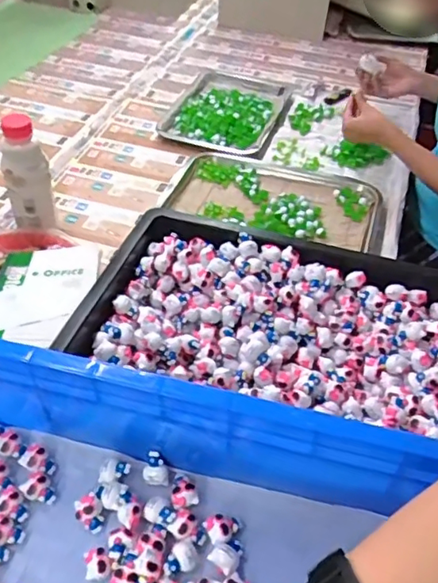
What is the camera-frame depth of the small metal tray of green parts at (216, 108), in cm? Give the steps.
Edge pixels: (157, 132), (291, 90)
True size across the line of sight: about 29.9 cm
Size in the image = sqrt((291 - 157)^2 + (132 - 90)^2) = 140 px
Focal length: about 550 px
Depth = focal length * true size / size in the image = 550 * 29.9 / 140 = 117.5 cm
